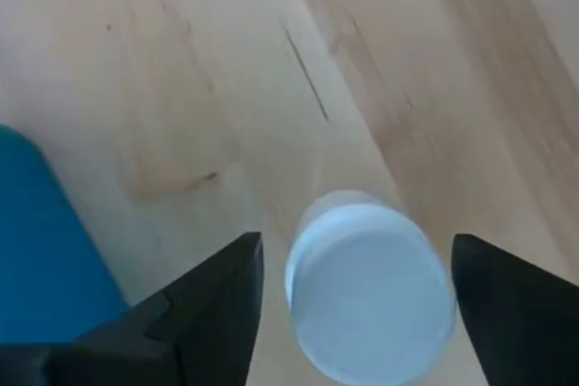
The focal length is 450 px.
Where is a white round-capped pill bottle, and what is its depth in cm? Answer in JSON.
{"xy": [367, 288], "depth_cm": 9.6}
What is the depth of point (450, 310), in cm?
9.6
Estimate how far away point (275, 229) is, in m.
0.166
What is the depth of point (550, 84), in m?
0.168
